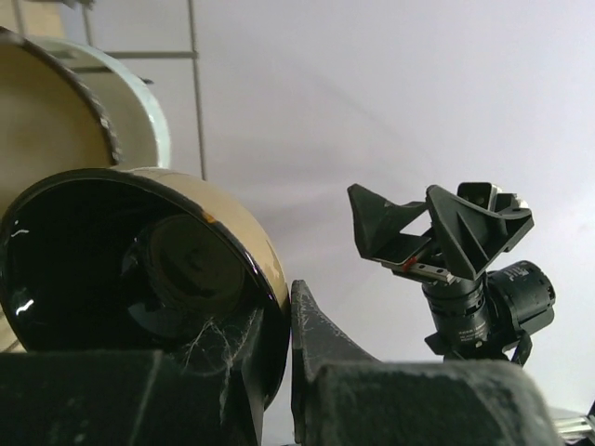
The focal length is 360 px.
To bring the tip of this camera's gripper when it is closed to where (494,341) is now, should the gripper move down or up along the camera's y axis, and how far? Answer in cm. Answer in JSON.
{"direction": "down", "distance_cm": 9.6}

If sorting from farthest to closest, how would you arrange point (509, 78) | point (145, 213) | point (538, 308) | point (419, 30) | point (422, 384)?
point (509, 78), point (419, 30), point (538, 308), point (145, 213), point (422, 384)

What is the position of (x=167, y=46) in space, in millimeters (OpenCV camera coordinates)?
(-168, -224, 447)

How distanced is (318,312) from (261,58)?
1.451 ft

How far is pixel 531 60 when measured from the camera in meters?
0.515

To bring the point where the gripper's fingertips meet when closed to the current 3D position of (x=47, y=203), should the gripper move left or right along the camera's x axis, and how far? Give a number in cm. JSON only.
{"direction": "left", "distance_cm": 8.3}

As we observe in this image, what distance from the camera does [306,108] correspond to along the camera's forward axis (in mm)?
502

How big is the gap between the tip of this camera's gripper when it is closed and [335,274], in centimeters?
47.9

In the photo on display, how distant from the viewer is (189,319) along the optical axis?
0.172 meters

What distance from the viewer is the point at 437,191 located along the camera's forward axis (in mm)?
272

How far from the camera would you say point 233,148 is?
0.511 m

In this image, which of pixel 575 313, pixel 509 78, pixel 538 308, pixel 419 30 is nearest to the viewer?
pixel 538 308

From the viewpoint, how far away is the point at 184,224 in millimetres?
159

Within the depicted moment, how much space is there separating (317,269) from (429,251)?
0.288m

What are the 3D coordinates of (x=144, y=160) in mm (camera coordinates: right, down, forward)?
(-99, -41, 226)

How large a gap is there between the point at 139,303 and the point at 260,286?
0.289 feet

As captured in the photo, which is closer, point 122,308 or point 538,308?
point 122,308

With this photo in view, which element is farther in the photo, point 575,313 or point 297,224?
point 575,313

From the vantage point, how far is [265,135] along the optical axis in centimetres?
51.0

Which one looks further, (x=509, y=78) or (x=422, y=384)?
(x=509, y=78)

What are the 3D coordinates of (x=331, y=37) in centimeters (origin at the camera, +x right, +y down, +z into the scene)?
(3.8, -24.6, 47.0)

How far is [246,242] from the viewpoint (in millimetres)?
114

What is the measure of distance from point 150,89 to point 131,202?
381 mm

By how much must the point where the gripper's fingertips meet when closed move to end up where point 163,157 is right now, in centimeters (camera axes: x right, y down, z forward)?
(-8.4, -7.0, 8.9)

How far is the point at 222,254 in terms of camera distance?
160 mm

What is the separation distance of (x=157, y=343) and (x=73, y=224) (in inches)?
2.54
